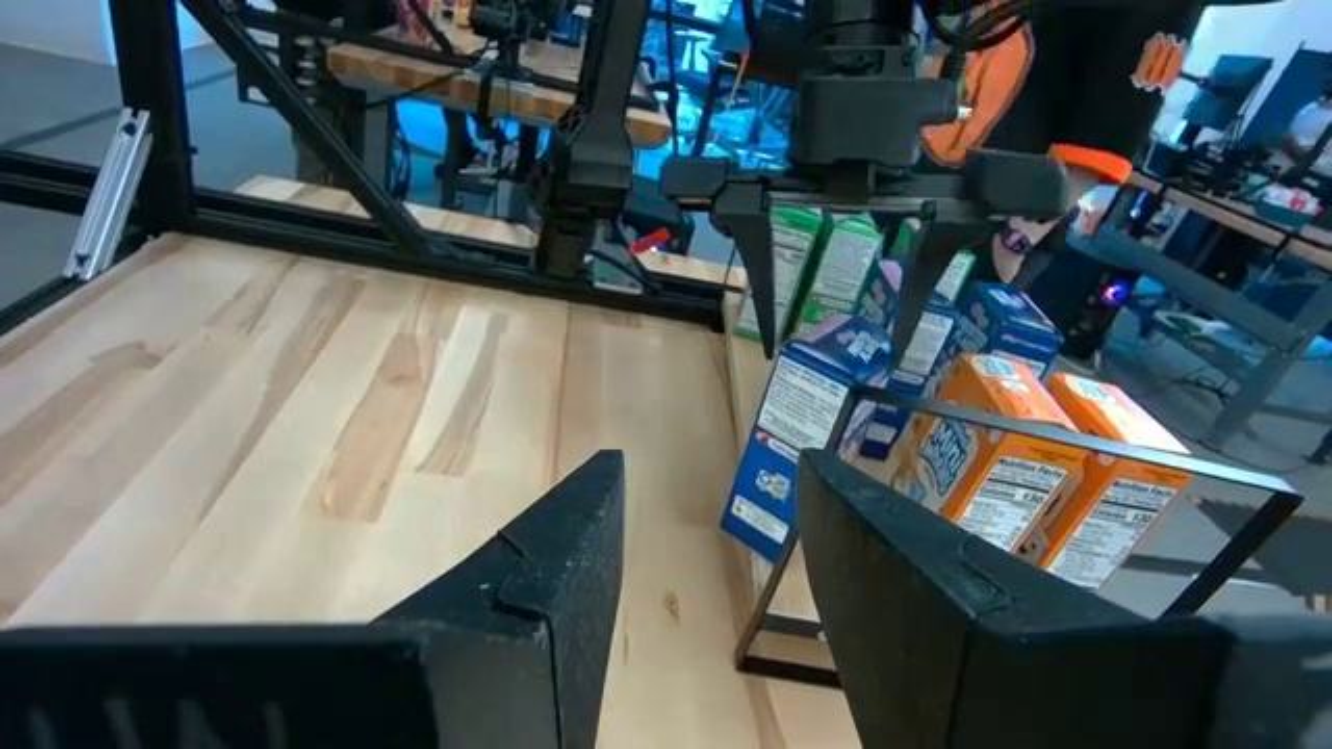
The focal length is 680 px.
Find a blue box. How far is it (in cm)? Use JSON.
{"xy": [829, 360], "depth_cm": 32.0}
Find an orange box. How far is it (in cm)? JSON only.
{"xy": [987, 477], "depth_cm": 32.5}
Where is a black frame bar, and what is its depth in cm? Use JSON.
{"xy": [1283, 502], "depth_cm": 29.0}
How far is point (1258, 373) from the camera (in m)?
2.66
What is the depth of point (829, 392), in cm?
32.1
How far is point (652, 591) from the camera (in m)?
0.39
